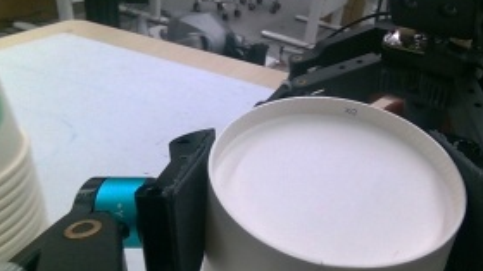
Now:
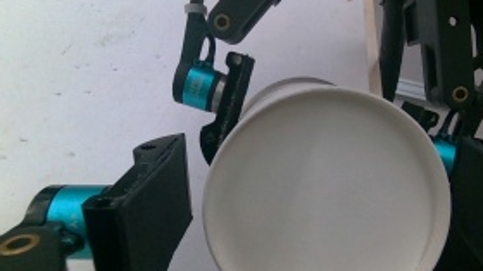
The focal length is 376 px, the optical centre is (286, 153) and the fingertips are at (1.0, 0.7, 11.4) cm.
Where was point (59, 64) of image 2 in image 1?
[151, 151]
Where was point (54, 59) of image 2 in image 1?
[148, 147]
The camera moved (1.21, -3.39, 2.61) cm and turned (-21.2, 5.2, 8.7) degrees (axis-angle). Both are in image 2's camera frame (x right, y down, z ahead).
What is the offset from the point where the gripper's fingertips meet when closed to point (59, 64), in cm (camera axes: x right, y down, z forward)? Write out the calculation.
Same point in image 1: (151, 151)
Lens distortion: small
With the camera's turn undone = (151, 151) rotated by (21.2, -5.2, -8.7) degrees = (91, 29)
Disparity in y = 29 − 64 = -35 px
Pixels from centre = 29 − 153 = -124 px
Depth = (focal length × move down − pixels from centre × move ahead) ÷ disparity = (376 × (-3.39) − (-124) × 2.61) ÷ (-35) = (-1274.64 − (-323.64)) ÷ (-35) = -951 ÷ (-35) = 27.2 cm
Right of the camera ≈ -16.6 cm
Down from the camera ≈ -6.4 cm
From the fingertips = (right, down, depth) − fingertips = (-16.6, -6.4, 27.2) − (1.0, 0.7, 11.4) = (-17.6, -7.1, 15.8) cm
Between the fingers? no
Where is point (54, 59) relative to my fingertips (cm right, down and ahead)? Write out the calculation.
Same point in image 1: (148, 147)
Lens distortion: small
With the camera's turn undone = (148, 147) rotated by (21.2, -5.2, -8.7) degrees = (86, 25)
Disparity in y = 25 − 59 = -34 px
Pixels from centre = 25 − 153 = -128 px
Depth = (focal length × move down − pixels from centre × move ahead) ÷ disparity = (376 × (-3.39) − (-128) × 2.61) ÷ (-34) = (-1274.64 − (-334.08)) ÷ (-34) = -940.56 ÷ (-34) = 27.7 cm
Right of the camera ≈ -17.3 cm
Down from the camera ≈ -7.0 cm
From the fingertips = (right, down, depth) − fingertips = (-17.3, -7.0, 27.7) − (1.0, 0.7, 11.4) = (-18.3, -7.7, 16.3) cm
Between the fingers? no
